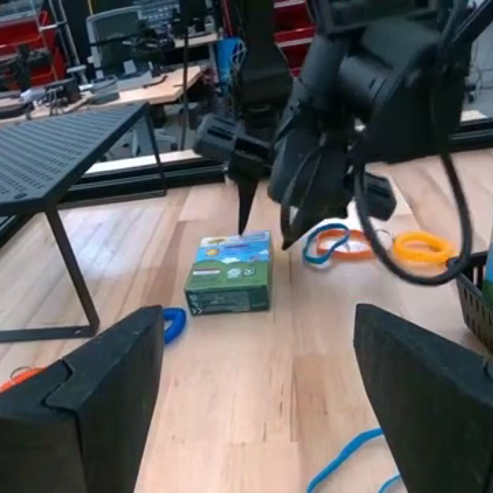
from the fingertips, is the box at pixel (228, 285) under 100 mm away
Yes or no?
No.
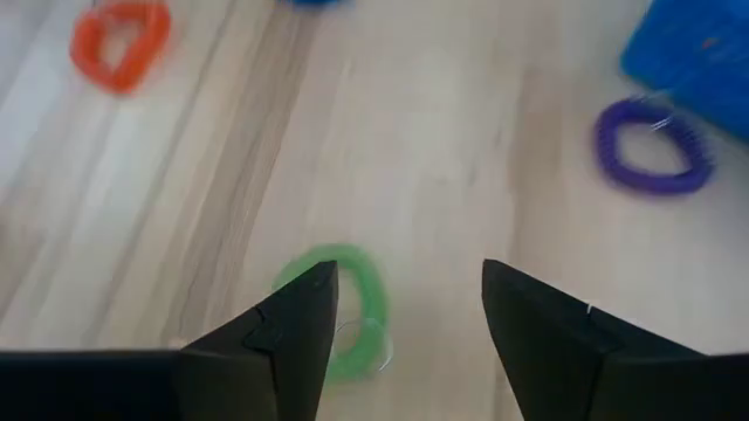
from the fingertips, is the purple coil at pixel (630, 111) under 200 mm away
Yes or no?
Yes.
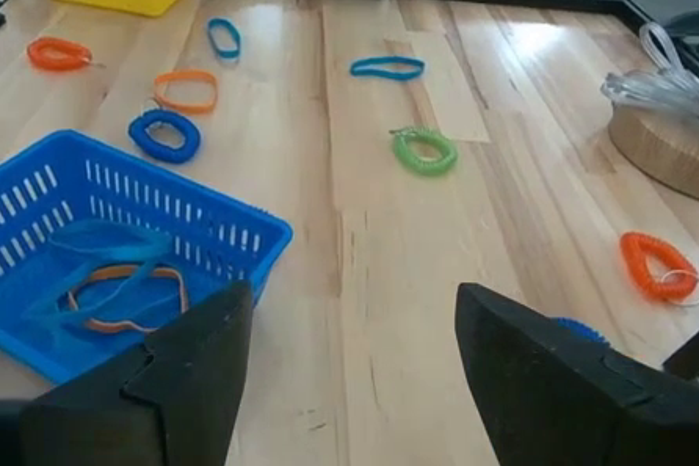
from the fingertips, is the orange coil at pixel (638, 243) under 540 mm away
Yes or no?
Yes.
